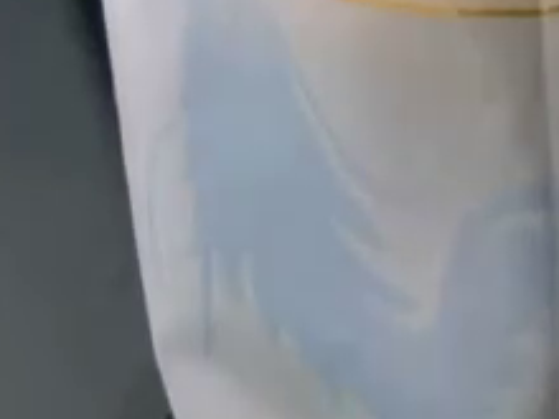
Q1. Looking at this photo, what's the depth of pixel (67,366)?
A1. Estimated at 19.4 centimeters.

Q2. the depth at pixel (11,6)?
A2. Approximately 21.5 centimeters.

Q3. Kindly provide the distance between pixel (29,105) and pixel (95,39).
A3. They're about 2.2 centimeters apart.

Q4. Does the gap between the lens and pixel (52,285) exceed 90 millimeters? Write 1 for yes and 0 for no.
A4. 1

